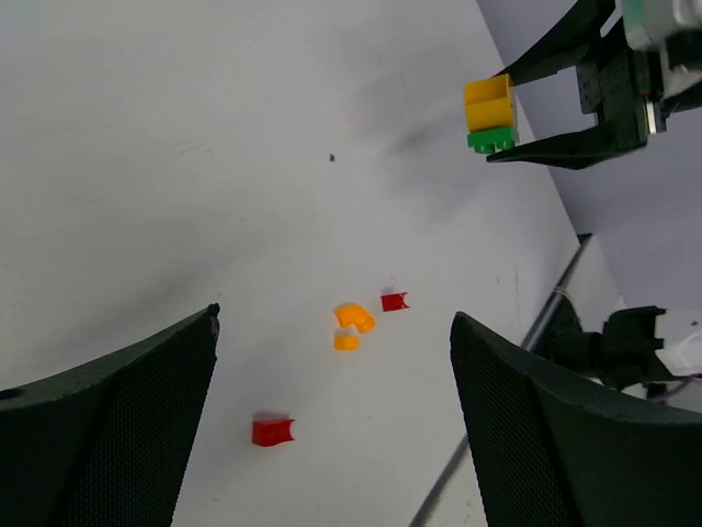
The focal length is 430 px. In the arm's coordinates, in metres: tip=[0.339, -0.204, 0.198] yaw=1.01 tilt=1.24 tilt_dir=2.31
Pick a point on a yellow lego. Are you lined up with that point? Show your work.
Yellow lego: pixel (352, 313)
Spot straight below the gripper: (172, 348)
Offset right in the image ≈ 0.154 m
Offset up in the image ≈ 0.040 m
Image right, in the arm's axes = (cos(yaw), sin(yaw)) = (cos(1.01), sin(1.01)) = (0.532, 0.847)
Image up, in the arm's axes = (-sin(yaw), cos(yaw)) = (-0.847, 0.532)
Move = offset right × image right + offset up × image up = 0.154 × (0.532, 0.847) + 0.040 × (-0.847, 0.532) = (0.048, 0.152) m
New position = tip + move = (0.339, -0.204) + (0.048, 0.152) = (0.387, -0.052) m
Distance to move = √(0.048² + 0.152²) = 0.159 m
Lined up (within 0.02 m)? 0.159 ≥ 0.02, so no
